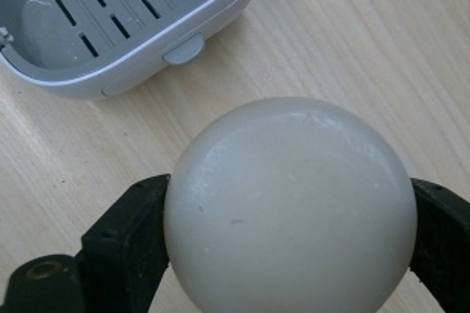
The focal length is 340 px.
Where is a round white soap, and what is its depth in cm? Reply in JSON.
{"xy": [292, 220], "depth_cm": 7.7}
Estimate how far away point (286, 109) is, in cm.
7.8
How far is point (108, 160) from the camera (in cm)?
18.8
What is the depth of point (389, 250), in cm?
8.0
